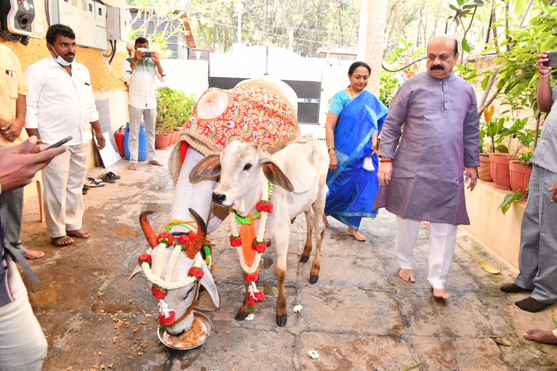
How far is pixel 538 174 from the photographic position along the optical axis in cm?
314

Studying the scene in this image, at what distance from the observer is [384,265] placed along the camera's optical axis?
396cm

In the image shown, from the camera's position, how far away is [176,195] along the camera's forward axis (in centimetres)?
275

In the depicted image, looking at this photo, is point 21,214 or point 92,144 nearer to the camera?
point 21,214

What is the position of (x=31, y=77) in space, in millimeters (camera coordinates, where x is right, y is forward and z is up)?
(-2259, 3699, 986)

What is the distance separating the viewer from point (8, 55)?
3361mm

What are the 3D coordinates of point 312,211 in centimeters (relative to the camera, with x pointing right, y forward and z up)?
(32, 386, -24)

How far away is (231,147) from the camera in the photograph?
2.49 metres

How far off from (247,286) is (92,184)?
3838 mm

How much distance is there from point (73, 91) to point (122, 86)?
4679 mm

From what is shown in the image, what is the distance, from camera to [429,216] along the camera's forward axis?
10.7 feet

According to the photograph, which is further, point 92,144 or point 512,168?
point 92,144

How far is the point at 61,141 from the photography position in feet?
5.07

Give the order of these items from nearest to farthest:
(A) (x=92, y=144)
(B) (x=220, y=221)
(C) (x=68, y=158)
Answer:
(B) (x=220, y=221), (C) (x=68, y=158), (A) (x=92, y=144)

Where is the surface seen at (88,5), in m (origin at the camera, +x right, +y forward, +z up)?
(-3.10, 6.62, 2.94)

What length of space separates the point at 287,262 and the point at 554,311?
7.27ft

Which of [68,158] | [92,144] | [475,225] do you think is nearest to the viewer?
[68,158]

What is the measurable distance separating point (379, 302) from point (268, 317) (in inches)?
36.7

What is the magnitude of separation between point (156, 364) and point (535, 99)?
3726 mm

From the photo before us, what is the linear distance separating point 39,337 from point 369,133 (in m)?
3.48

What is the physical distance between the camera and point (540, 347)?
275 centimetres

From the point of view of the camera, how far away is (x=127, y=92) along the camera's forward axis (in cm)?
870
